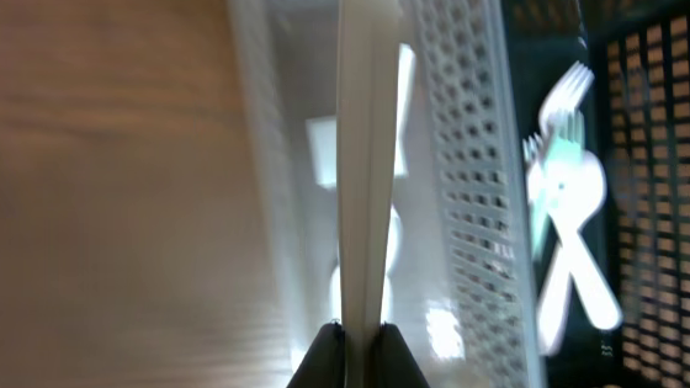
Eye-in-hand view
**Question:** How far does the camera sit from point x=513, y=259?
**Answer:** about 8.2 inches

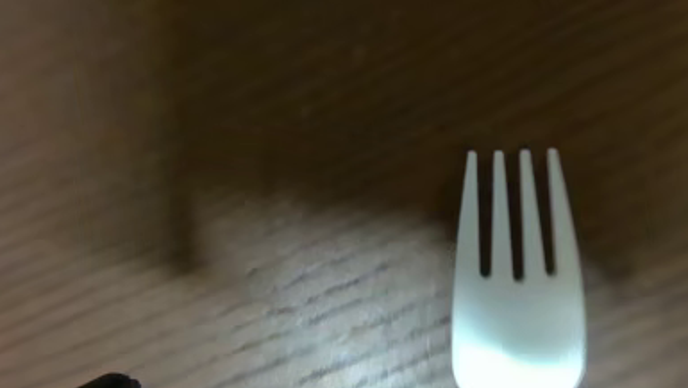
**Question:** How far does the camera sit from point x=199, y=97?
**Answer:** about 4.7 inches

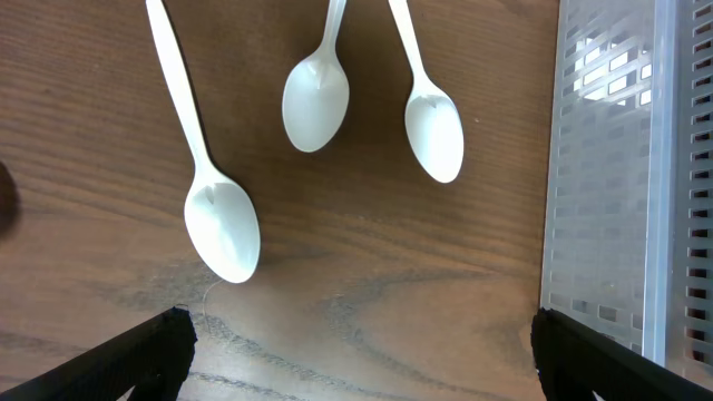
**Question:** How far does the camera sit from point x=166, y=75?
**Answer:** about 8.0 inches

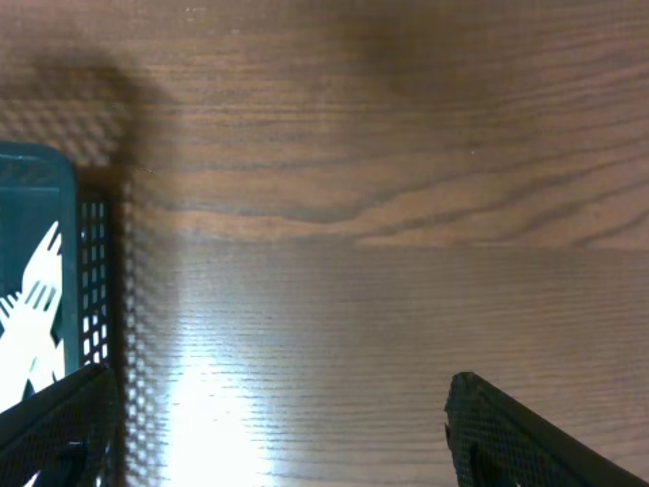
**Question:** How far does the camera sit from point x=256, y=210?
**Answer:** about 11.1 inches

